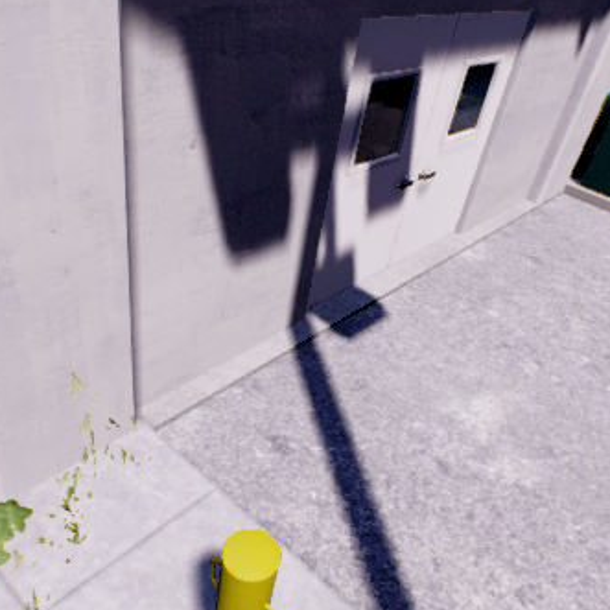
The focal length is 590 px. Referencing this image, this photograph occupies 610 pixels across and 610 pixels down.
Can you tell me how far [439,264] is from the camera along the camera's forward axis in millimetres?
6931

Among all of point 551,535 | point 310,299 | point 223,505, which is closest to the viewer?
point 223,505

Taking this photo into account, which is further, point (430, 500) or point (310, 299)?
point (310, 299)

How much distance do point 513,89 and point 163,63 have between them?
473 cm

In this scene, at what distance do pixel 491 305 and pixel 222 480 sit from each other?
3.76 meters

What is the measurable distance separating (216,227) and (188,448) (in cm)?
155

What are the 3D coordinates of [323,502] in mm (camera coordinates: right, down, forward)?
(124, 1355, 3901)

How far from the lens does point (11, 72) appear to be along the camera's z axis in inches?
93.2

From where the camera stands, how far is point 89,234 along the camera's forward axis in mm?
2981

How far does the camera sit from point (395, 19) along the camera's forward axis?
181 inches

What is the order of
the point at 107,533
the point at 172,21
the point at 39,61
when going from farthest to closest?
1. the point at 107,533
2. the point at 172,21
3. the point at 39,61

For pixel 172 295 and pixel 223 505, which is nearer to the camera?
pixel 223 505

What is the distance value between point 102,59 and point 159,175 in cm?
86

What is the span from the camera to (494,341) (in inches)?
229

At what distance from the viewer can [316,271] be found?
5.45 meters

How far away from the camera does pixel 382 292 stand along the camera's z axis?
20.2ft

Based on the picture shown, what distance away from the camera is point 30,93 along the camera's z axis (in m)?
2.46

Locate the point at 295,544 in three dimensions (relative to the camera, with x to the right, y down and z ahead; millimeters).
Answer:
(-60, 1526, 3596)

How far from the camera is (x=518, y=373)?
5.46m

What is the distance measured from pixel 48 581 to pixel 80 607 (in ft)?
0.78

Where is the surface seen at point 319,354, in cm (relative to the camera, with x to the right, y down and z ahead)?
(13, 47, 522)

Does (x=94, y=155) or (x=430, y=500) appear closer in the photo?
(x=94, y=155)

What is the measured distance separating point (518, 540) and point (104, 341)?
3.00 m
